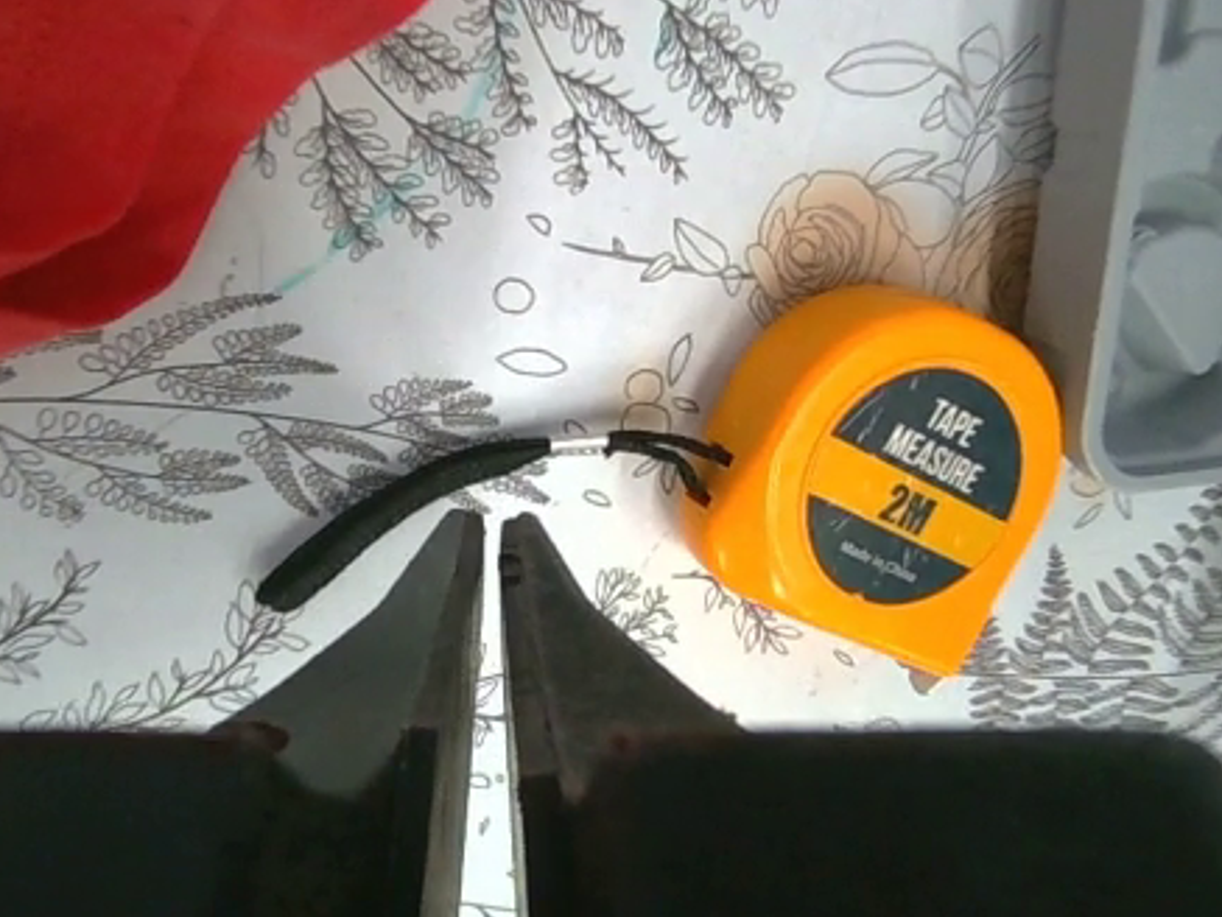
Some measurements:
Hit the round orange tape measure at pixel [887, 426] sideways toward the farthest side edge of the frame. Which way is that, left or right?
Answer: Left.
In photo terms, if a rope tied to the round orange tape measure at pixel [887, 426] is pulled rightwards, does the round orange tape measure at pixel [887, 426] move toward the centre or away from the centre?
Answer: Away from the centre.
